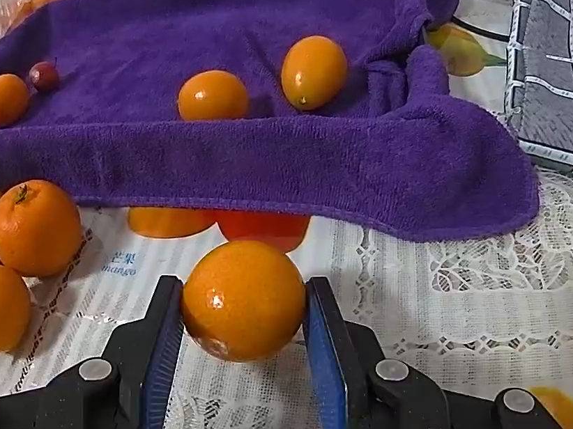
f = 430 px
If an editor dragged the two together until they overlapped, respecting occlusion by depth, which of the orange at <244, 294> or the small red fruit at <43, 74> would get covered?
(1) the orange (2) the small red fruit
2
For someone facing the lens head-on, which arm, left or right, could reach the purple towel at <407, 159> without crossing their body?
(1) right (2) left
2
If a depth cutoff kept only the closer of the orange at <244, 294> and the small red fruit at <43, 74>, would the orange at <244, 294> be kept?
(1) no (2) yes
2
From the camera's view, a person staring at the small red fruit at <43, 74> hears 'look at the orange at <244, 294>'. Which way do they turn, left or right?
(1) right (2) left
1
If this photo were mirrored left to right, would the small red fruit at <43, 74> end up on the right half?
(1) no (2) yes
2
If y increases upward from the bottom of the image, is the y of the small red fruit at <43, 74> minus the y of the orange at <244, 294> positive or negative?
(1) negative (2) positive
2
